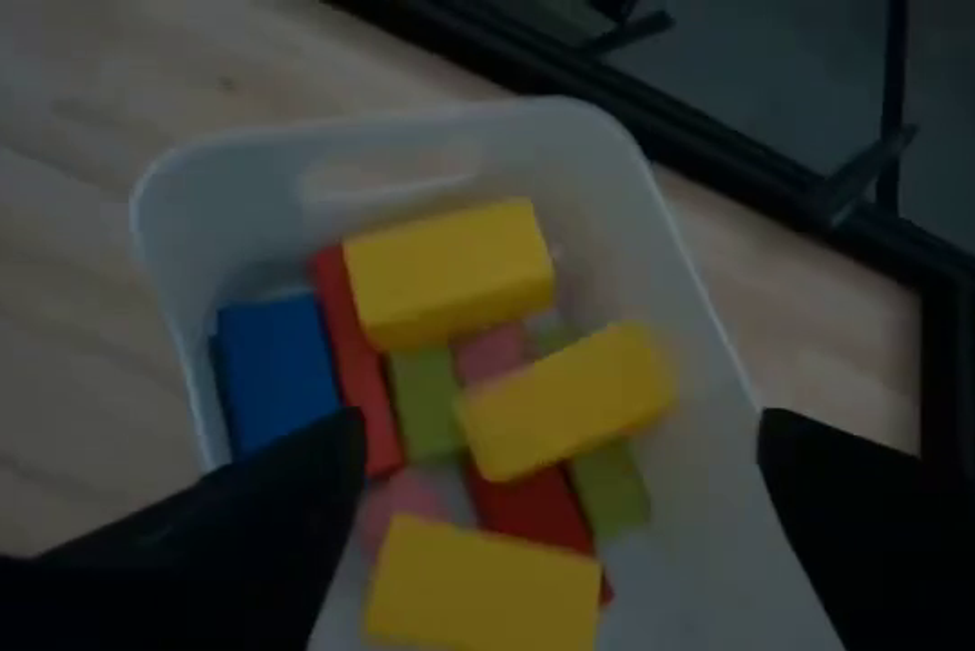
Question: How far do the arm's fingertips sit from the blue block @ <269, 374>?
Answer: 0.110 metres

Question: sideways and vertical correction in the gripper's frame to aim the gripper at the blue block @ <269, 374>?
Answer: 0.084 metres left and 0.020 metres down

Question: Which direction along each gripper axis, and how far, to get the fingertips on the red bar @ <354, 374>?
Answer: 0.060 metres left, 0.023 metres down and 0.073 metres forward

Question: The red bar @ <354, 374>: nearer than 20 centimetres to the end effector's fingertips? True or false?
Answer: true

